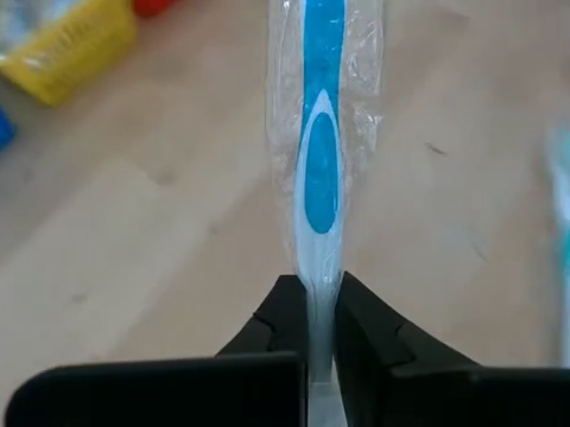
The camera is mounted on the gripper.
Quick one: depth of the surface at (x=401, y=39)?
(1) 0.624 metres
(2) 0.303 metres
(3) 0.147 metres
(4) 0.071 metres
(2) 0.303 metres

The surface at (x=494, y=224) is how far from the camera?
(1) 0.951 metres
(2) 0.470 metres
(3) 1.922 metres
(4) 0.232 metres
(4) 0.232 metres

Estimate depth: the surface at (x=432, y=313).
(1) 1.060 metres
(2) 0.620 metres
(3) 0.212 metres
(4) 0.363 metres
(3) 0.212 metres

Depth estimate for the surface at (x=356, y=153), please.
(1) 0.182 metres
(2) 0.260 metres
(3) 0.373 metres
(2) 0.260 metres

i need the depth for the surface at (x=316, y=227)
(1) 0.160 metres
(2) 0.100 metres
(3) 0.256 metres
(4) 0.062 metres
(2) 0.100 metres

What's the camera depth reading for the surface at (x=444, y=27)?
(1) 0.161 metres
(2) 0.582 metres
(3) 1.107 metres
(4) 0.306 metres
(4) 0.306 metres

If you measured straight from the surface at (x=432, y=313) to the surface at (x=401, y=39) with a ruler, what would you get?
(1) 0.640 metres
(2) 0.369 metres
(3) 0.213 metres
(3) 0.213 metres

